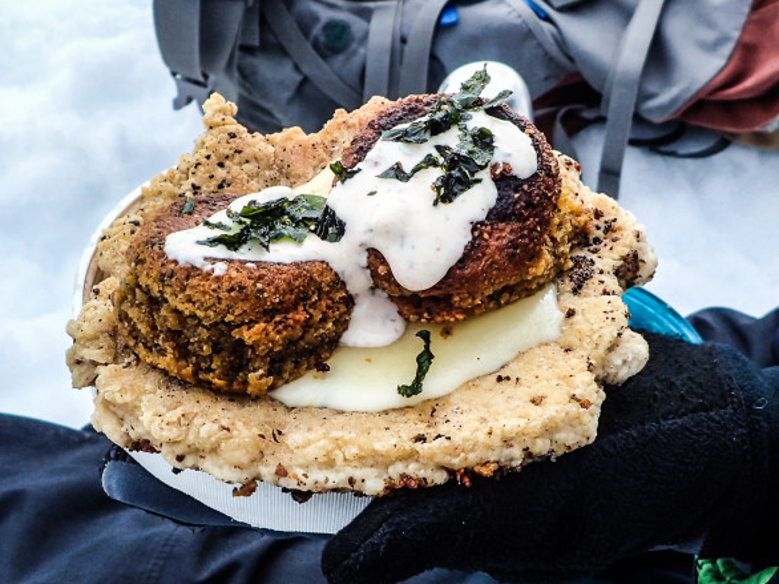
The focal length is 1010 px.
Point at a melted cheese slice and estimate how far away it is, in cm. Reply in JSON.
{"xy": [445, 362], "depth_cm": 32.1}
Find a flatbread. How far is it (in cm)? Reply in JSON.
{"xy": [358, 439], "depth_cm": 29.5}
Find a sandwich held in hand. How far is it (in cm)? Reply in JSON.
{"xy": [360, 298], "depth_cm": 32.0}
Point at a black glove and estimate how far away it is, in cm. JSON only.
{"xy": [624, 482], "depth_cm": 32.3}
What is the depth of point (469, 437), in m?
0.293
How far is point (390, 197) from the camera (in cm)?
30.9
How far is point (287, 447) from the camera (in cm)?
29.7
